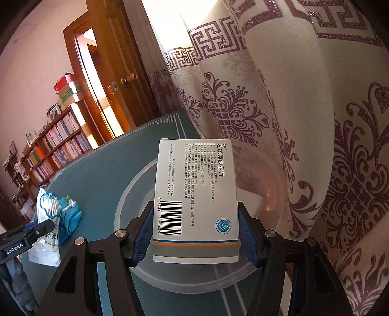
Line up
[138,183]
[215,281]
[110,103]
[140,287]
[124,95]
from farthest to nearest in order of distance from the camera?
[110,103] > [124,95] > [138,183] > [140,287] > [215,281]

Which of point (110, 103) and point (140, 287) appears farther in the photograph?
point (110, 103)

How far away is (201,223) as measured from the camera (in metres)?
0.10

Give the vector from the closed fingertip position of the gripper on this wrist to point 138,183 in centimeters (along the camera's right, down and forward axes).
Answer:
(-9.3, -0.5, 10.3)

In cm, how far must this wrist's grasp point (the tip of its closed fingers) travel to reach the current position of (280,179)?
10.2

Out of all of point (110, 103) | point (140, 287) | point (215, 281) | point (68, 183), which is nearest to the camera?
point (215, 281)

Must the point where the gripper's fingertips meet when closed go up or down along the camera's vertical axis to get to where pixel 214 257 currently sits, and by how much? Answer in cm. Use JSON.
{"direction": "down", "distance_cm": 2.8}

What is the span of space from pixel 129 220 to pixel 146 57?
0.97 metres

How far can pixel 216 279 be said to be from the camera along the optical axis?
0.09 m

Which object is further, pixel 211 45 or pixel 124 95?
pixel 124 95

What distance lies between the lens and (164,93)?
88.0 centimetres

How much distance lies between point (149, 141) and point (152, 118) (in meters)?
0.53

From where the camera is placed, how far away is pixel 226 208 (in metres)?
0.10

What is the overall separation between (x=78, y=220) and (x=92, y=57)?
6.411 feet

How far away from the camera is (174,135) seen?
396 millimetres

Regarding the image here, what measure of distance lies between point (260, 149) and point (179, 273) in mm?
195

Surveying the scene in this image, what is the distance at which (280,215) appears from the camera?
120 mm

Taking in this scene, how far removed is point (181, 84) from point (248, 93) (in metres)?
0.18

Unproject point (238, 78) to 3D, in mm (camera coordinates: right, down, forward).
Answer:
(57, -111, 165)

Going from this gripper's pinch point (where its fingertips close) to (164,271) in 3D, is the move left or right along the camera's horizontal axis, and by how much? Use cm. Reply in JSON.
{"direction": "left", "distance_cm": 3.4}

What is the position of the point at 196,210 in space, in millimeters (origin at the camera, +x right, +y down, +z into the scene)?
(1, 33, 105)

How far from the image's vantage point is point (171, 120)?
1.609 ft

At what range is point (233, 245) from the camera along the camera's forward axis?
3.56 inches

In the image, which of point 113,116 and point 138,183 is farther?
point 113,116

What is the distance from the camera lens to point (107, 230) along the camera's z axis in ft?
0.67

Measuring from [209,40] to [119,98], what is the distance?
626 millimetres

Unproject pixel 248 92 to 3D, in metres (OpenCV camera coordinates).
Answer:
(0.070, -0.094, 0.170)
